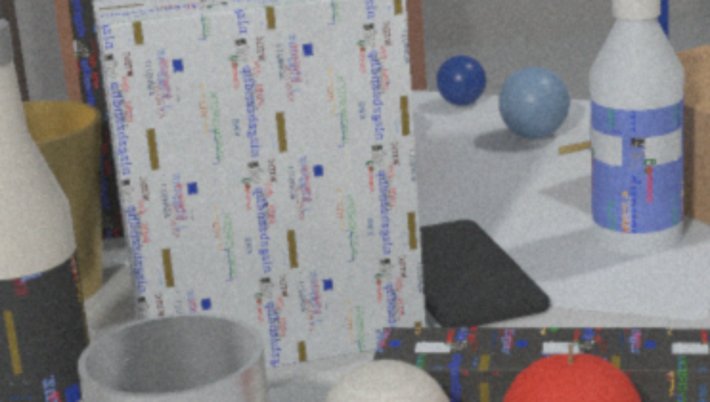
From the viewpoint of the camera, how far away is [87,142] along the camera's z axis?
979 mm

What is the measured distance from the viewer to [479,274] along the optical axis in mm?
986

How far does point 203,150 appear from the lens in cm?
85.5

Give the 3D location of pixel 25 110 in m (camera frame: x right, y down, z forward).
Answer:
(-0.211, -0.058, 1.034)

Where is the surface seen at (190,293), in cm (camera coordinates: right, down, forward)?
(-9.1, 5.1, 88.2)

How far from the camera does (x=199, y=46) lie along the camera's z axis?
83.5cm

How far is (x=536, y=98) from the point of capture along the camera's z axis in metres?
1.21

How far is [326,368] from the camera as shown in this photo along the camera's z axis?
0.90 m

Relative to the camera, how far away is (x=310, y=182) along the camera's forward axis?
875 mm

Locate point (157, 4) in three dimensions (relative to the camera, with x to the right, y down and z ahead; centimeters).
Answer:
(-10.5, -10.5, 85.5)

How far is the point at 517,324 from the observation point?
937 millimetres

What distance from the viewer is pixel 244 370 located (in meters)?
0.69
